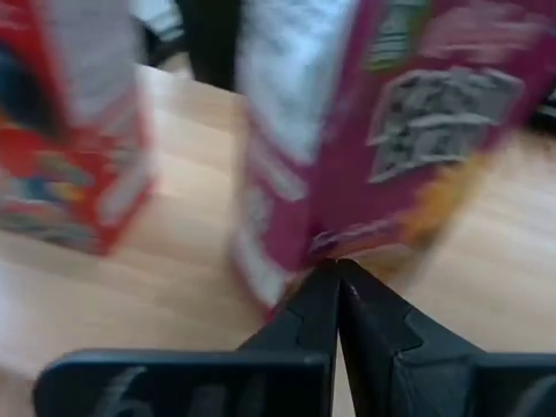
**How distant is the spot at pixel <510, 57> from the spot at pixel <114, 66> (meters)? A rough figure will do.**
Just about 0.11 meters.

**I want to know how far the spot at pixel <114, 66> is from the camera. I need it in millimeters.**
That's 119 millimeters.

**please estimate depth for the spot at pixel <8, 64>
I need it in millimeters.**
That's 101 millimeters.

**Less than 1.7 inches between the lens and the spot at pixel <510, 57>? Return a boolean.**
false

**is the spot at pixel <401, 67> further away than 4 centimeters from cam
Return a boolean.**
true

